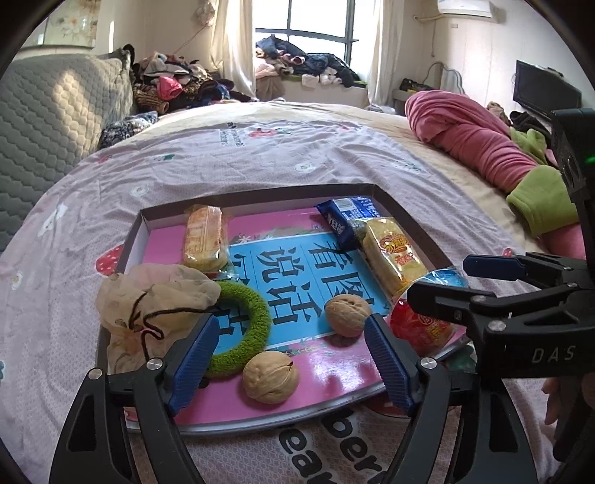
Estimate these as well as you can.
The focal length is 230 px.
Along the camera's viewing axis, point (389, 200) is 27 cm out.
Along the camera's viewing axis, point (225, 105) is 110 cm out.
Along the camera's viewing axis, point (240, 239) is 24 cm out.
Along the camera's viewing axis, point (178, 309) is 11 cm out.
Along the camera's viewing axis, point (430, 99) is 57 cm out.
